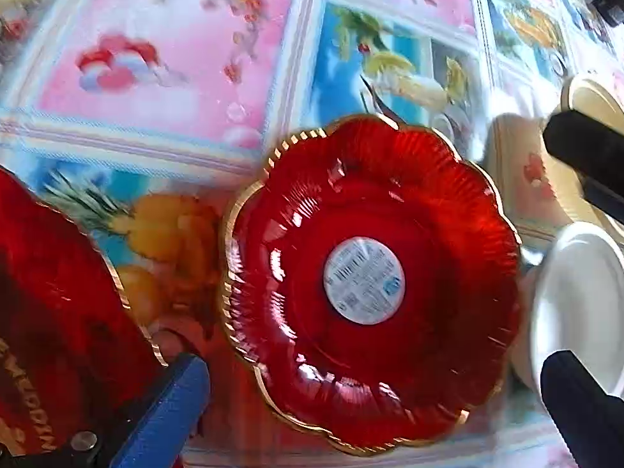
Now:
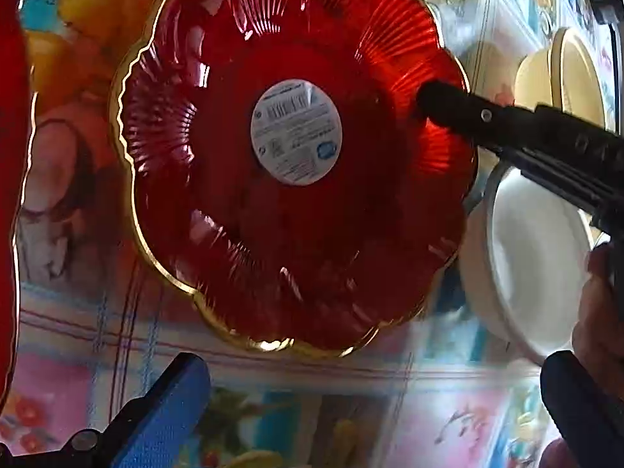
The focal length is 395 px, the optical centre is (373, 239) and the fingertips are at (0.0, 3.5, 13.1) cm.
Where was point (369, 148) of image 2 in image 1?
[426, 271]
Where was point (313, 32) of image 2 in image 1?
[350, 196]
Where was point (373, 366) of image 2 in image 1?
[462, 444]
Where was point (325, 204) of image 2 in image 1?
[401, 329]
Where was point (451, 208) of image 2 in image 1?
[505, 299]
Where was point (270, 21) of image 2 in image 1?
[313, 202]
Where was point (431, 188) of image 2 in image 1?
[485, 288]
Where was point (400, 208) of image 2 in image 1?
[462, 311]
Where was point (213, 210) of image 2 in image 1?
[315, 363]
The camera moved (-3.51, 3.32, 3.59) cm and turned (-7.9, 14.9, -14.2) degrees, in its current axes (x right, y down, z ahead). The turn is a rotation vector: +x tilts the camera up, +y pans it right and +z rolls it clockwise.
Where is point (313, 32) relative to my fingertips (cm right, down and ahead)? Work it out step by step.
Same point in image 1: (350, 196)
Lens distortion: too large to triangulate
Depth by eye ≈ 16.0 cm
Right of the camera ≈ -2.7 cm
Down from the camera ≈ -9.3 cm
Offset = (right, down, depth) - fingertips = (-2.7, -9.3, 16.0) - (0.0, 3.5, 13.1) = (-2.7, -12.8, 2.9) cm
If I closed now, would that point be between the fingertips? no
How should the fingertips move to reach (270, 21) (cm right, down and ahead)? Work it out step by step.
Same point in image 1: (313, 202)
Lens distortion: too large to triangulate
Depth by eye ≈ 14.3 cm
Right of the camera ≈ -4.3 cm
Down from the camera ≈ -9.1 cm
Offset = (right, down, depth) - fingertips = (-4.3, -9.1, 14.3) - (0.0, 3.5, 13.1) = (-4.3, -12.6, 1.2) cm
If I closed now, would that point be between the fingertips? no
